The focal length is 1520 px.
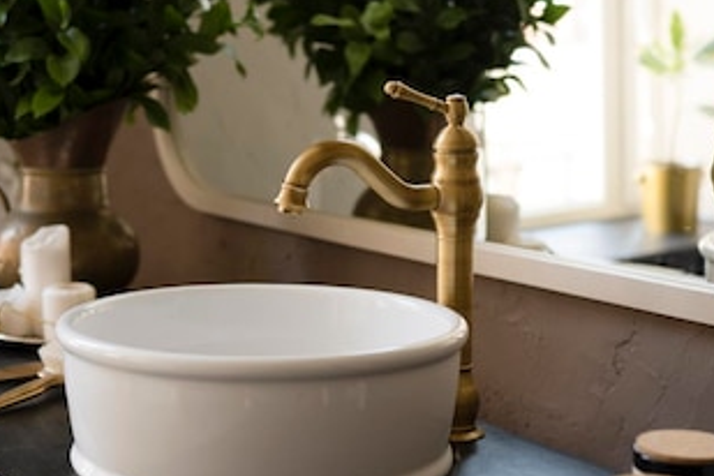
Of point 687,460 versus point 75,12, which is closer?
point 687,460

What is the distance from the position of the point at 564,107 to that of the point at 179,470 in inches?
21.1

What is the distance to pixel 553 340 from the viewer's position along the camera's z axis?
1.44 m

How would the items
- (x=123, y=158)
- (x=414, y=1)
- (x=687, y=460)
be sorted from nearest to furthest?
(x=687, y=460) → (x=414, y=1) → (x=123, y=158)

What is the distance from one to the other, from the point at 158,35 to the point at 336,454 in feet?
2.63

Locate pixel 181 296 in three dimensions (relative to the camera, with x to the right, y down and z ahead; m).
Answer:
(-0.16, 0.05, 1.37)

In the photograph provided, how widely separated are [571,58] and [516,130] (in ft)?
0.37

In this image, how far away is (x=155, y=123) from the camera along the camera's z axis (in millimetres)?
1866

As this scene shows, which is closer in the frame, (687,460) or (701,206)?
(687,460)

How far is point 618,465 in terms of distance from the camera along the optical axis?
1.38m

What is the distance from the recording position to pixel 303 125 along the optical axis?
1834mm

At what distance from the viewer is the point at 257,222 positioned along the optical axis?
77.0 inches

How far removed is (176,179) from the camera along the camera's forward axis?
2143mm

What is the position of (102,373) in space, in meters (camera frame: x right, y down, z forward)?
(-0.19, 0.10, 1.12)

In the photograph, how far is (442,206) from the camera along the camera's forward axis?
4.23 ft

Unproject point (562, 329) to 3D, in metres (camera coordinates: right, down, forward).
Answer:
(0.19, 0.08, 1.43)

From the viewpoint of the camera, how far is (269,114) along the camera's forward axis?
1918 millimetres

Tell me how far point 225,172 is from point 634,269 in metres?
0.85

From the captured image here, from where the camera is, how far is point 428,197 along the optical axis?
1280mm

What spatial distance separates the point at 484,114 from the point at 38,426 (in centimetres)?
53

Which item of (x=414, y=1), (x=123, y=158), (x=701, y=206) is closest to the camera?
(x=701, y=206)

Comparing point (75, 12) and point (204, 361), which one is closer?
point (204, 361)

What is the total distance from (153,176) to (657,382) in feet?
3.59
